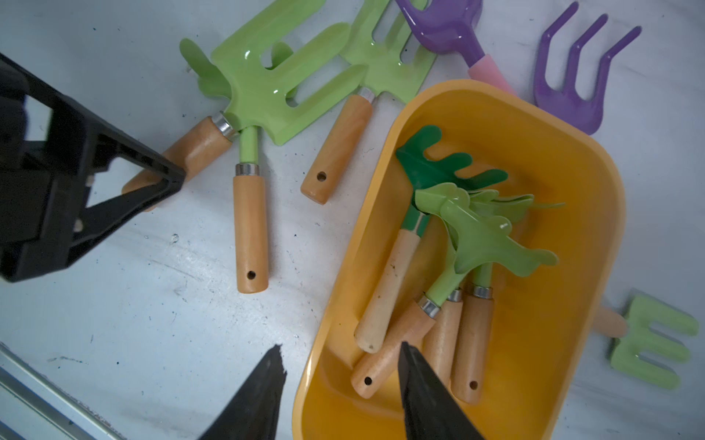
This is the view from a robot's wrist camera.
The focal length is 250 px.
how much distance between gripper fingers and the green fork @ (282, 80)
I need it in m. 0.174
